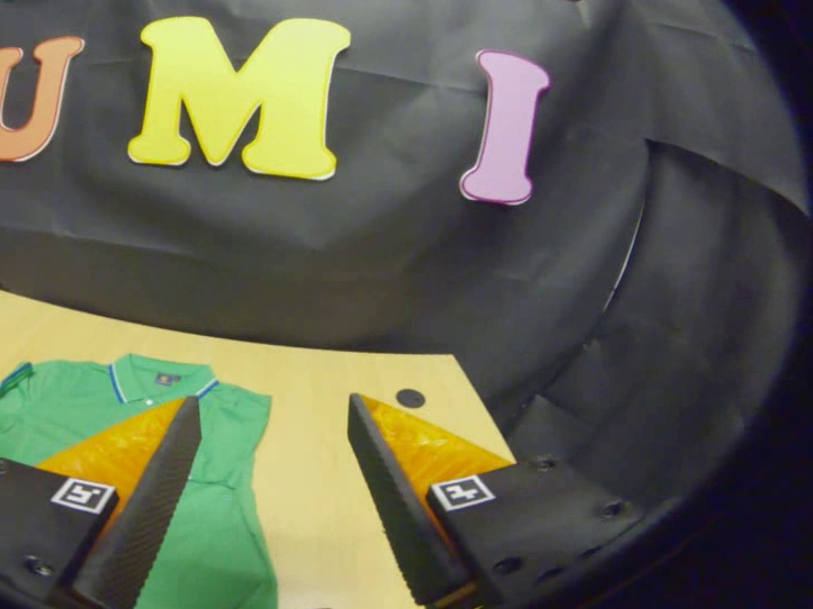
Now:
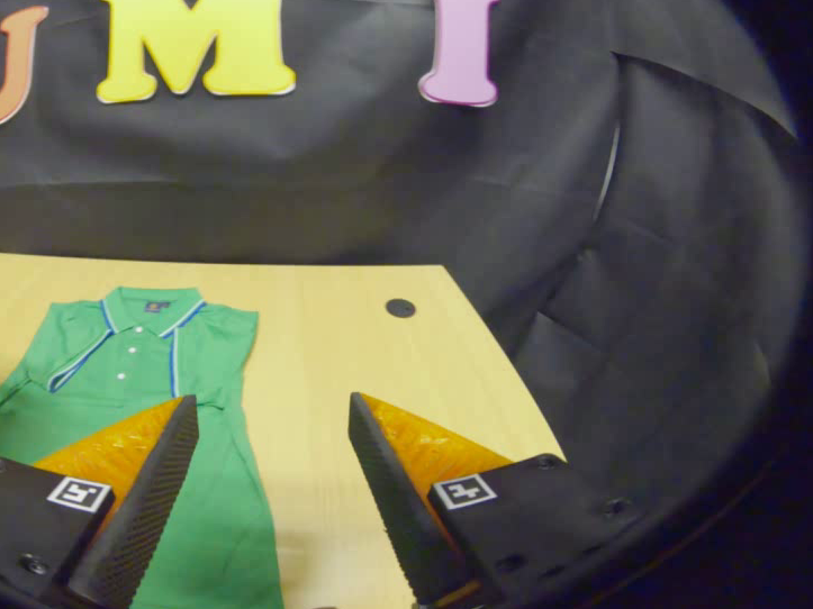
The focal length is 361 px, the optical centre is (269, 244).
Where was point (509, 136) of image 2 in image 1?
[536, 231]
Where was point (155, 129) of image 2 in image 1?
[184, 198]
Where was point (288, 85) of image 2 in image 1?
[328, 171]
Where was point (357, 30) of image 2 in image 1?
[405, 115]
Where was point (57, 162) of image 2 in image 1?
[78, 214]
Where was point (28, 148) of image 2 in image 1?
[48, 193]
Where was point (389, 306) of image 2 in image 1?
[400, 396]
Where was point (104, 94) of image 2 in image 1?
[134, 152]
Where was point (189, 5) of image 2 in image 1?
[235, 66]
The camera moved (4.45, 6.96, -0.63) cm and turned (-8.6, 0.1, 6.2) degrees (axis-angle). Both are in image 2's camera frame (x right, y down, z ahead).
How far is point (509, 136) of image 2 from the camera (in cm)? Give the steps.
Match in image 1: (536, 231)
Lens distortion: too large to triangulate
Depth by eye: about 53.3 cm
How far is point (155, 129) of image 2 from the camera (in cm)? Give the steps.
Match in image 1: (184, 198)
Lens distortion: too large to triangulate
Depth by eye: about 59.1 cm
